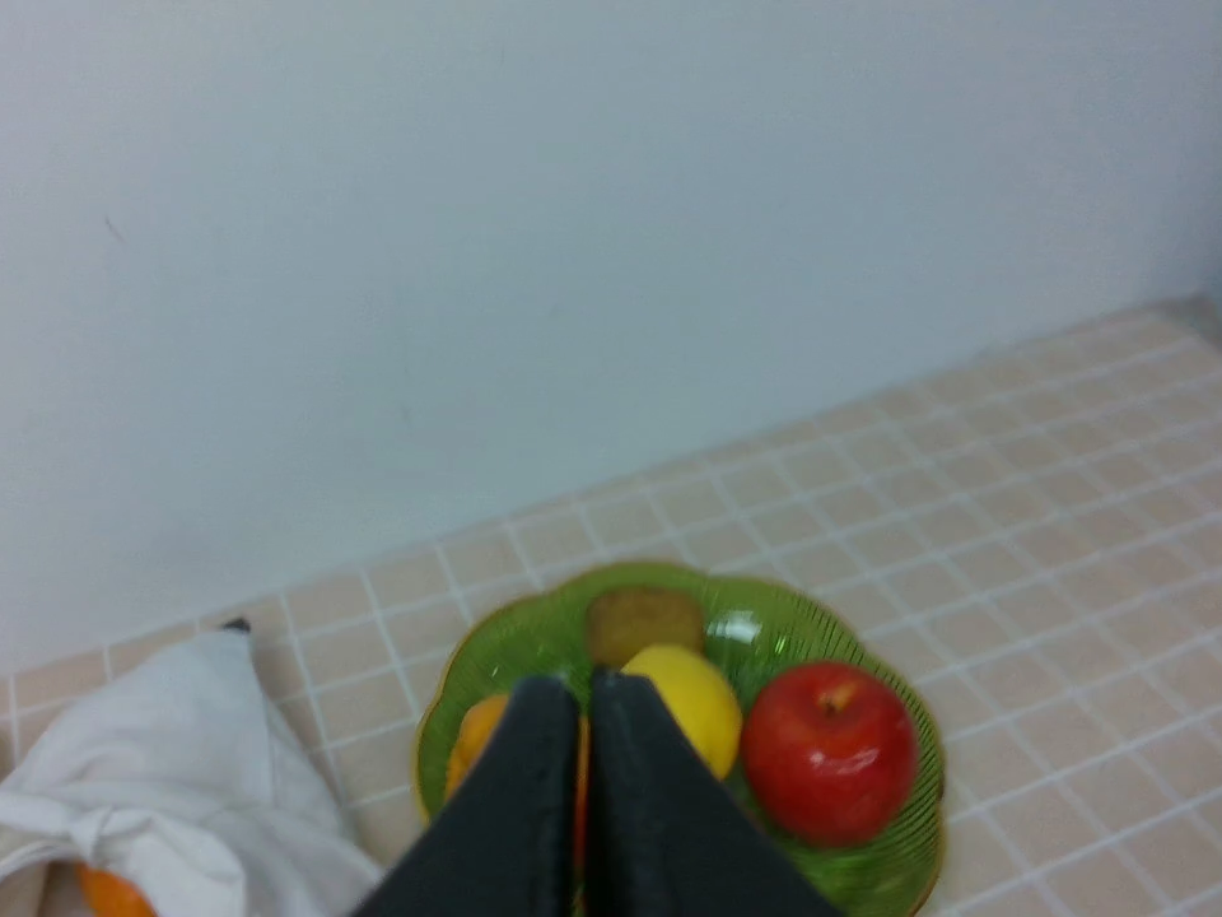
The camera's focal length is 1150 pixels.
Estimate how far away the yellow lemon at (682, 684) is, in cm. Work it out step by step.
Actual span ~ 6.3 cm
Endpoints: (649, 647), (738, 746)
Apparent span = sqrt((738 - 649)**2 + (746 - 647)**2) = 133 px
Depth = focal length * actual span / apparent span = 1150 * 6.3 / 133 = 54.5 cm
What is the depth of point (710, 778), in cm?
9.3
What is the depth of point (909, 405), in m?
0.876
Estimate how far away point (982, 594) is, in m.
0.706
